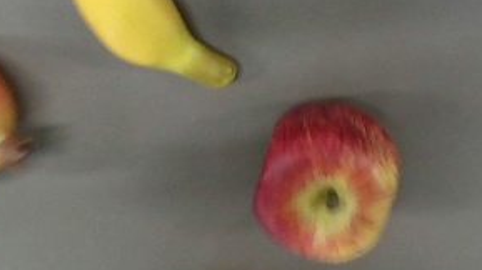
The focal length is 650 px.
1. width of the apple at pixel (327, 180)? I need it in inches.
2.4 inches.
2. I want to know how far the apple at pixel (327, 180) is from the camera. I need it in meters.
0.284 meters.
